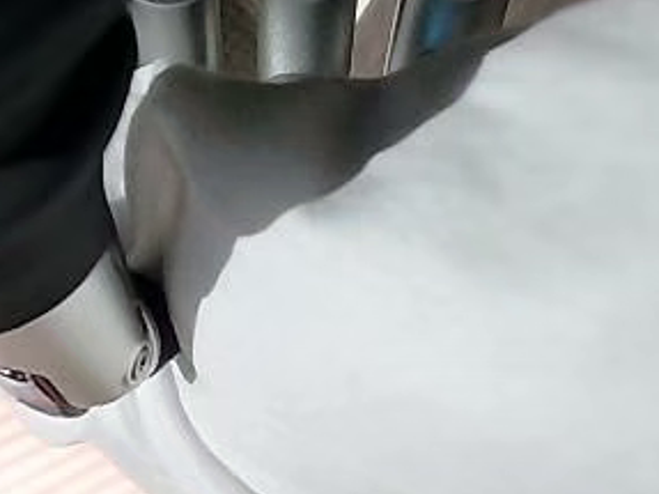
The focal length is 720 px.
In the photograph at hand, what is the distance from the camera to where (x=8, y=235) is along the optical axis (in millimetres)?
70

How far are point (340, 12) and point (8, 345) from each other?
9.6 centimetres

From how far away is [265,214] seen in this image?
0.080 m

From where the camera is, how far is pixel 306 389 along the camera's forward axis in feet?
0.271

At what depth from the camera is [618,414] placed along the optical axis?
0.081 m

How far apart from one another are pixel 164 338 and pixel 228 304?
0.71 inches

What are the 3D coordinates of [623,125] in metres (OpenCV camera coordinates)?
(0.031, -0.012, 0.087)

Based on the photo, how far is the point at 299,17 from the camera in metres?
0.142

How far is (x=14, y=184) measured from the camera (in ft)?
0.223

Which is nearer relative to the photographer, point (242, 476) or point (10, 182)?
point (10, 182)

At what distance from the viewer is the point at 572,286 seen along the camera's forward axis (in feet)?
0.270

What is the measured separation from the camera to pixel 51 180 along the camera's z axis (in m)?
0.070

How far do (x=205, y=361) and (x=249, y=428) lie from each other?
0.034 feet

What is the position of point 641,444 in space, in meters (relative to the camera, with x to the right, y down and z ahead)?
(0.032, 0.021, 0.080)

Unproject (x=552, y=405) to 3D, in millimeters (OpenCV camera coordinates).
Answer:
(23, 17, 81)

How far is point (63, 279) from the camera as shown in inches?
2.89

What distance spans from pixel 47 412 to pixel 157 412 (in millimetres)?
16

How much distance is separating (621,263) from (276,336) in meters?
0.036

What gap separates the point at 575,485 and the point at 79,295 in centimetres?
5.8
